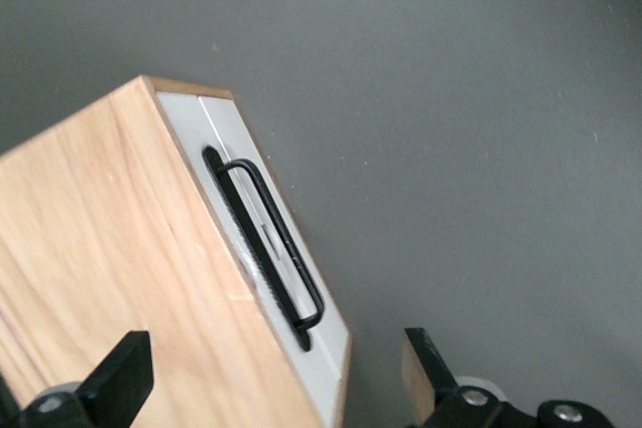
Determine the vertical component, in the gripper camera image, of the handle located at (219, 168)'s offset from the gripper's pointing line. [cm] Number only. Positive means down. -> -7
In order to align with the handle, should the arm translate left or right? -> left
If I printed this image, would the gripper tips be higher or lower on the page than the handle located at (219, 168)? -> lower
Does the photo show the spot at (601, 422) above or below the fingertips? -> below
